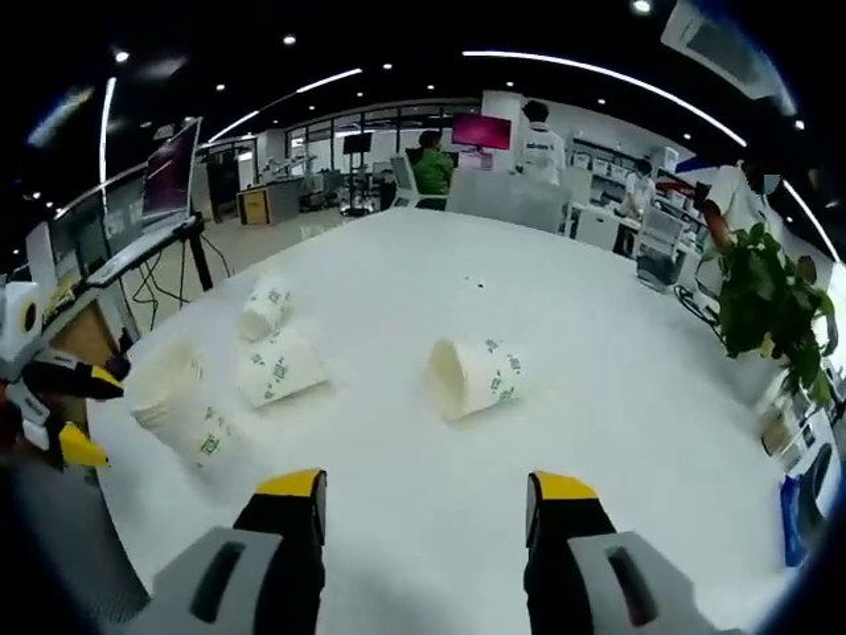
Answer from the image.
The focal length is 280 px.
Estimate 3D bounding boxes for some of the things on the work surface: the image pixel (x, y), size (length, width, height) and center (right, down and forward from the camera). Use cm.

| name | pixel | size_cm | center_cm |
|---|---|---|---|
| white paper cup | [465, 377] | [6.9, 6.3, 6.8] | [4.7, 5.2, 24.1] |

